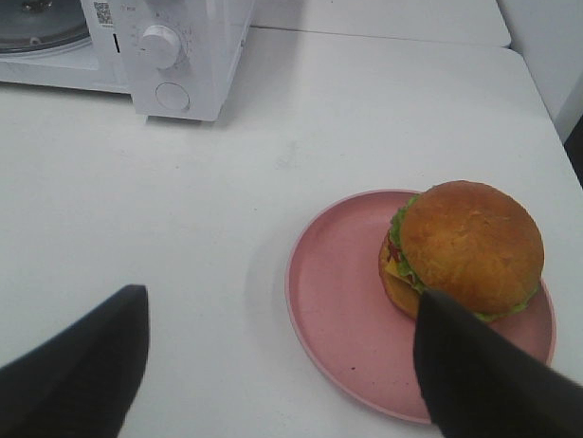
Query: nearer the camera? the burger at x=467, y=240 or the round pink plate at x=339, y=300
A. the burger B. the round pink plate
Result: A
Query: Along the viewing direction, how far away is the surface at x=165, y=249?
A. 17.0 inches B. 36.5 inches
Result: A
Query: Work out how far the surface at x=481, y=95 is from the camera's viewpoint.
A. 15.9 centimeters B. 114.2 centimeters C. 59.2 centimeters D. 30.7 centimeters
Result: C
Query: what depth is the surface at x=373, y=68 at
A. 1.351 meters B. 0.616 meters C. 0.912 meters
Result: B
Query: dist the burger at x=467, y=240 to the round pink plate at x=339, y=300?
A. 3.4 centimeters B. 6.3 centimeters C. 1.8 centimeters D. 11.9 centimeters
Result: D
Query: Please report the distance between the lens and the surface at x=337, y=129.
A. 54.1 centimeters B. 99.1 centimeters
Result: A
